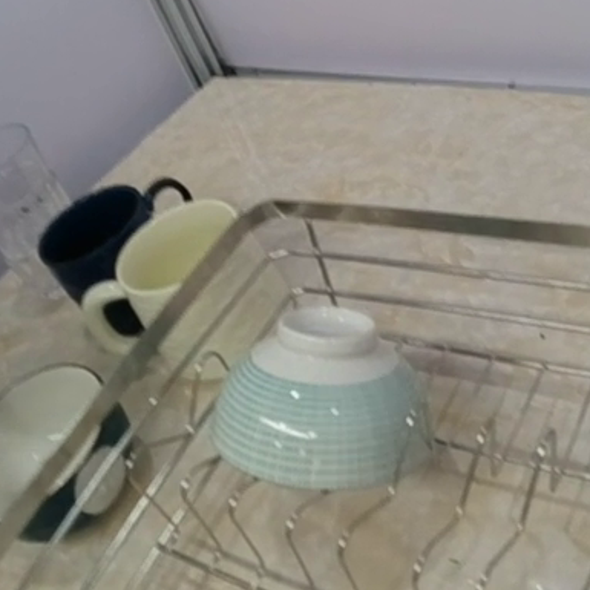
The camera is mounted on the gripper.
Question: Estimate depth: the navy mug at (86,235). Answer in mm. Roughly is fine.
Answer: 600

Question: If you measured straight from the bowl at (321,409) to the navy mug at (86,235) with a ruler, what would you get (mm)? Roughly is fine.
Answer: 349

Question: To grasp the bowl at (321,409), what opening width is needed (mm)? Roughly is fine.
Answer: 95

